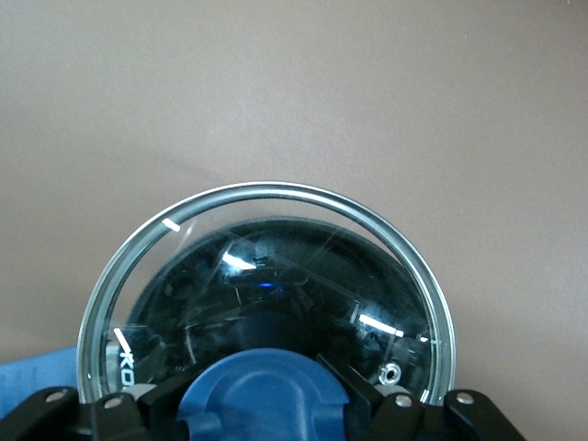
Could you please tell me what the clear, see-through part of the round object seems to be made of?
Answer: Clear glass, it seems
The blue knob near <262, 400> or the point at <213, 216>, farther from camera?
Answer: the point at <213, 216>
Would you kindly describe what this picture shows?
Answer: A round, transparent lid-like object with a shiny metallic rim rests on a plain beige-grey surface, with a rounded blue piece and black gripper parts in front of it.
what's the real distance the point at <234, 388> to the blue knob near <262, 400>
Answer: 1.0 centimetres
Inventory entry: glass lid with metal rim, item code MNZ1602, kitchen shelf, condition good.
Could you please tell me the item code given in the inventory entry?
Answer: The item code is MNZ1602.
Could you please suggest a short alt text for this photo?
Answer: Close-up of a clear lid with a silvery rim behind a blue rounded piece and black gripper parts.
